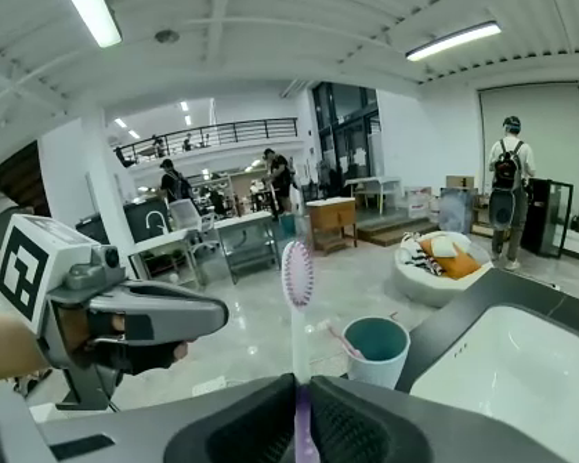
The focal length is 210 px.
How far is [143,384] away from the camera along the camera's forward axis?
3.679 feet

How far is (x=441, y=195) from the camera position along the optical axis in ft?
10.703

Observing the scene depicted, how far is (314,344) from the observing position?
1.359 meters

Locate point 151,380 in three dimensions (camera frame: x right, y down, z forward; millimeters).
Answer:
(-1071, 1054, 1162)

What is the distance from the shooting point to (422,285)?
1485 mm

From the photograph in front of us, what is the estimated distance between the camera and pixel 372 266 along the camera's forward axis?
2459mm

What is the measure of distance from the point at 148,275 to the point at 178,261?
18.06 inches

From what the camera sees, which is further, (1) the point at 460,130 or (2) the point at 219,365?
(1) the point at 460,130

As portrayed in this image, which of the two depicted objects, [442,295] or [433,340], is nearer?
[433,340]

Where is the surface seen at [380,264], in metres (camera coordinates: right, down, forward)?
(1.145, 0.391, 2.460)

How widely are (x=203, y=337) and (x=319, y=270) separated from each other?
158.8 centimetres

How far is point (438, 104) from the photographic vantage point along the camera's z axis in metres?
3.405

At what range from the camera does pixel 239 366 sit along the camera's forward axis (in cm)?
124.4

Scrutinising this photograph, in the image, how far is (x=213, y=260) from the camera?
2.907 m

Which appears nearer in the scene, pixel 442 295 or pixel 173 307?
pixel 173 307

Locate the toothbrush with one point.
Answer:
[296, 329]

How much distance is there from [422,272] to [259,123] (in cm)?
585.2

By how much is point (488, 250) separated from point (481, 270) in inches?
58.19
